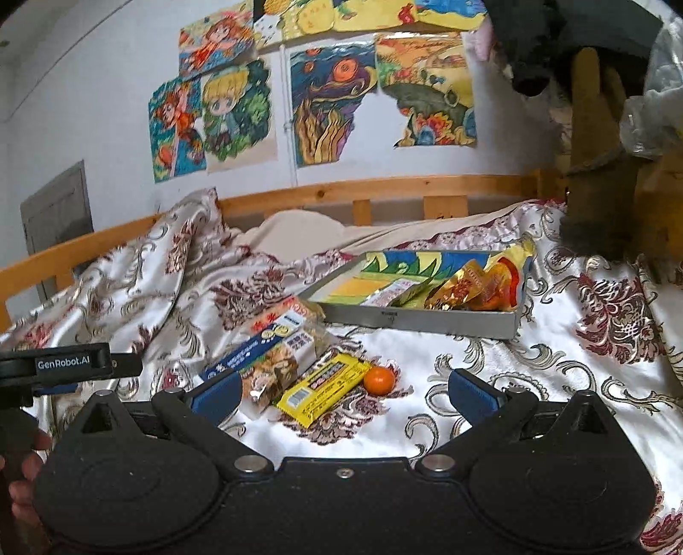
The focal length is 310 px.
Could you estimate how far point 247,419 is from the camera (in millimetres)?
302

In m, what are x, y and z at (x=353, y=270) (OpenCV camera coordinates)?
(0.017, -0.050, 0.662)

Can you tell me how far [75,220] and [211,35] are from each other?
106.0 centimetres

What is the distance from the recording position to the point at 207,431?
0.066 m

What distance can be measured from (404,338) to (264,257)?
0.433 m

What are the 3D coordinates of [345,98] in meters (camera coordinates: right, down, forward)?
(0.001, -0.552, 0.781)

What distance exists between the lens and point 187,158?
3.000 ft

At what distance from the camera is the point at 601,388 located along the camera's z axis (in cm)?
23.2

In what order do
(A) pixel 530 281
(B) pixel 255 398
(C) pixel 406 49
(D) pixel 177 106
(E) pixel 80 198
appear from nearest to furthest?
(B) pixel 255 398, (A) pixel 530 281, (C) pixel 406 49, (D) pixel 177 106, (E) pixel 80 198

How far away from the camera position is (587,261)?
39.2cm

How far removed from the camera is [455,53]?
67.1 centimetres

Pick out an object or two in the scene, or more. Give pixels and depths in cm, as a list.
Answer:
- grey tray (409, 318): 40.4 cm
- yellow bar (324, 384): 33.8 cm
- small orange (379, 379): 33.0 cm

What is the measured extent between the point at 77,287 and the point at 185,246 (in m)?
0.264

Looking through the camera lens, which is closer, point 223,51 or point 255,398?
point 255,398

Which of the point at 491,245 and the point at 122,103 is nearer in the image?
the point at 491,245

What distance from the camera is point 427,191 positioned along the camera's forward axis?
77.9cm

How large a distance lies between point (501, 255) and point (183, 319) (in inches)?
22.10

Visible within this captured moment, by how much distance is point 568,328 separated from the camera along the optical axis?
0.342 metres
